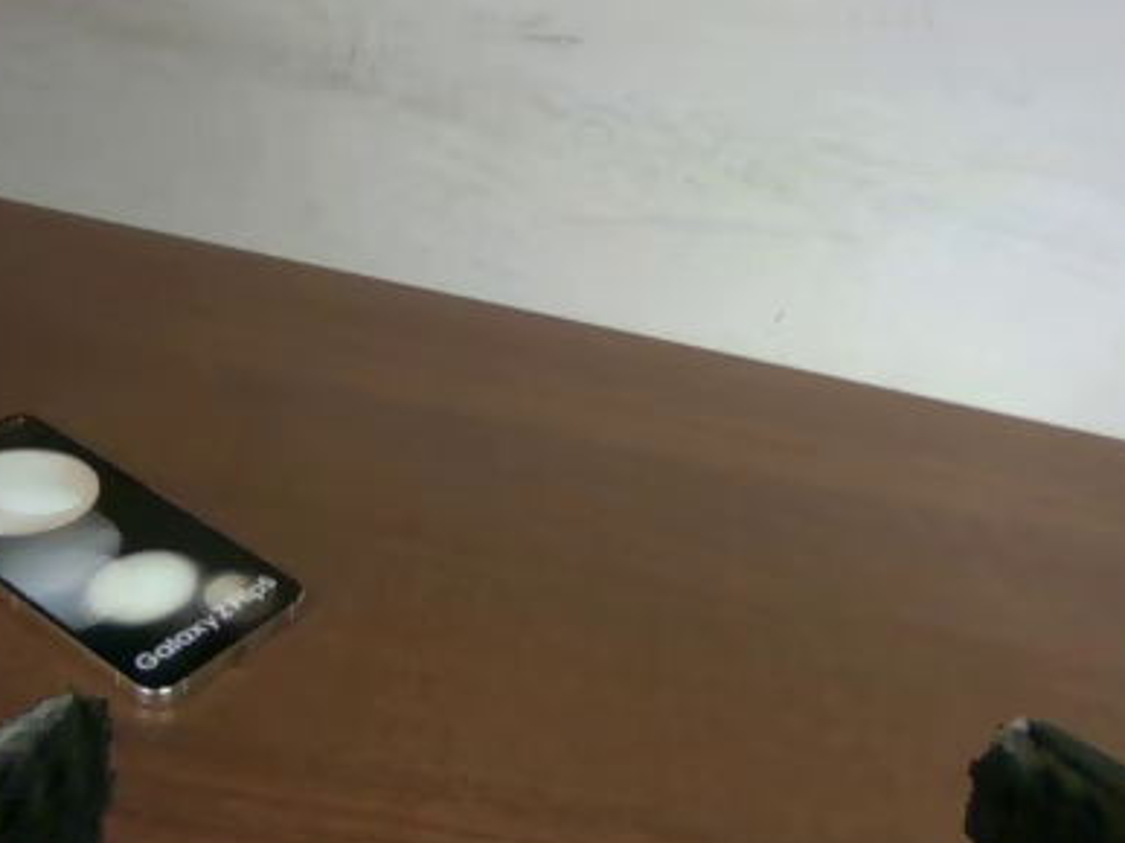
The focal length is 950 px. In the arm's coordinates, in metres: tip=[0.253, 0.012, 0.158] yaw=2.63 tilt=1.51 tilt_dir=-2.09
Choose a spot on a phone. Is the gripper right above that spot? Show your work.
Phone: pixel (158, 591)
Where the gripper would land: below the picture
Gap right in the picture ≈ -0.115 m
Gap up in the picture ≈ 0.195 m
Picture right, in the arm's axes = (cos(yaw), sin(yaw)) = (cos(2.63), sin(2.63)) = (-0.872, 0.490)
Picture up, in the arm's axes = (-sin(yaw), cos(yaw)) = (-0.490, -0.872)
Move = gap right × picture right + gap up × picture up = -0.115 × (-0.872, 0.490) + 0.195 × (-0.490, -0.872) = (0.005, -0.226) m
New position = tip + move = (0.253, 0.012) + (0.005, -0.226) = (0.258, -0.214) m
Distance to move = √(0.005² + (-0.226)²) = 0.226 m
Lined up (within 0.02 m)? 0.226 ≥ 0.02, so no
